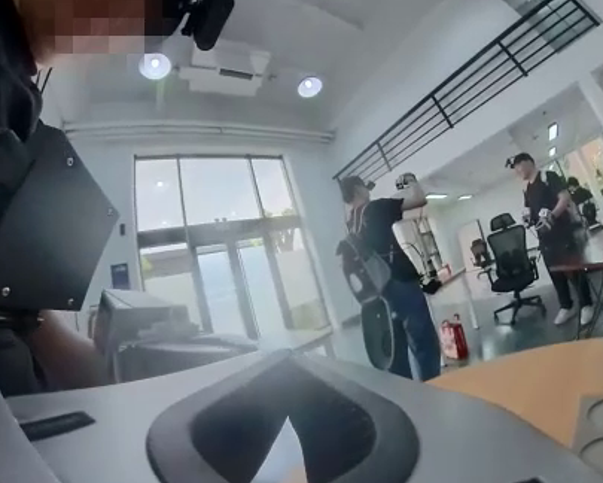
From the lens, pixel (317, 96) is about 22.1 ft away.
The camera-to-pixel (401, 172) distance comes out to 18.2 ft.
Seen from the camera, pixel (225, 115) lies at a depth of 18.8 ft.
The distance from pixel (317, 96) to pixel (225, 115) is 10.5 ft.
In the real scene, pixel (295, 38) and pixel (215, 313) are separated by 24.0 ft, point to point.
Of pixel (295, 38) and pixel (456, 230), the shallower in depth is pixel (295, 38).
